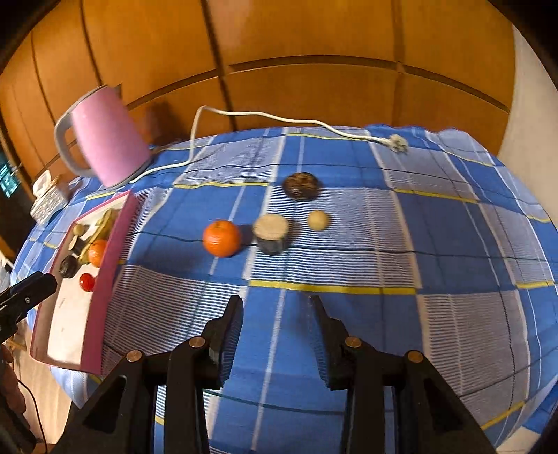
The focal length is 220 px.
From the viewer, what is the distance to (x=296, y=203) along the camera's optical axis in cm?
26.8

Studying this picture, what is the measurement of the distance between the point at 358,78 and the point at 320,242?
377mm

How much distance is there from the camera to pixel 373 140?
1.133 ft

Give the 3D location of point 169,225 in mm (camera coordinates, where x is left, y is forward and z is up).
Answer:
(144, 268, 25)

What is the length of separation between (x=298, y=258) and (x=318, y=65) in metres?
0.40

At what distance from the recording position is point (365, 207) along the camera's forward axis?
0.818 ft

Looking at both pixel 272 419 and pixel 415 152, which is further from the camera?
pixel 415 152

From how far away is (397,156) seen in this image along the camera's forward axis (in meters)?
0.31

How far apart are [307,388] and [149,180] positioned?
423 mm

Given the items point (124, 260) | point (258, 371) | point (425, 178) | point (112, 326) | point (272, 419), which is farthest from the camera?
point (425, 178)

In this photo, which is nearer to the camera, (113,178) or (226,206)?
(226,206)

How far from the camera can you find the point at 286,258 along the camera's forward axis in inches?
8.50

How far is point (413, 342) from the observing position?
0.458 feet

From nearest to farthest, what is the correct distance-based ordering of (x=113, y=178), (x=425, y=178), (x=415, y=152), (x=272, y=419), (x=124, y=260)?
1. (x=272, y=419)
2. (x=124, y=260)
3. (x=425, y=178)
4. (x=415, y=152)
5. (x=113, y=178)

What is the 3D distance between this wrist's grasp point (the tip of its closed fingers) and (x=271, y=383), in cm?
7.1

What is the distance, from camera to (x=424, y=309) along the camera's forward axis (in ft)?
0.51

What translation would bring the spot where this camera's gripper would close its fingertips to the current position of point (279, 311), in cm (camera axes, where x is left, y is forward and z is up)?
(-0.3, 5.0, -2.3)

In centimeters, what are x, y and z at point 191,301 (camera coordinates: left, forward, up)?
(8.2, 19.5, -5.7)

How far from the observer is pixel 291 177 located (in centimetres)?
26.9

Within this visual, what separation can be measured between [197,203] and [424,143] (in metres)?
0.46

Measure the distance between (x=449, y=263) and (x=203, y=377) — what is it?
0.25 meters

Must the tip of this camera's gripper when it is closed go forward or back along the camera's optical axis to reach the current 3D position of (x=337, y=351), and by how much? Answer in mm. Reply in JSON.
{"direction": "back", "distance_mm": 56}

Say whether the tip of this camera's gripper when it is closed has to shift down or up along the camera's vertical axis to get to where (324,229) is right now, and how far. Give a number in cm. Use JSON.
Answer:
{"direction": "up", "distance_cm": 5.2}

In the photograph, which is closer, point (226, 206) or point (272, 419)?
point (272, 419)

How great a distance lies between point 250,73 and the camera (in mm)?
351

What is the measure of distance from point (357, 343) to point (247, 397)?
0.11 metres

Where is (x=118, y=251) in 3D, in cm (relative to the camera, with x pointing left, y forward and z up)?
(21.8, 24.3, -1.1)
